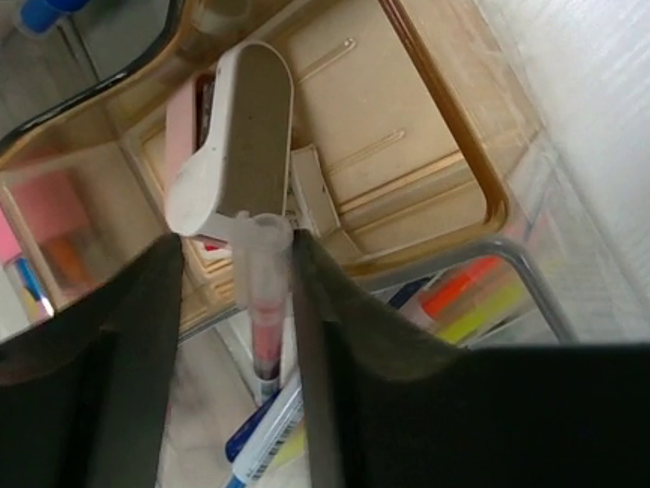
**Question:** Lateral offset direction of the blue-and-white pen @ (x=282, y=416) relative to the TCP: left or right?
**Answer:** Right.

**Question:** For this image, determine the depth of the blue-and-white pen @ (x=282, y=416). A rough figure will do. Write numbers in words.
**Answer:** Nineteen centimetres.

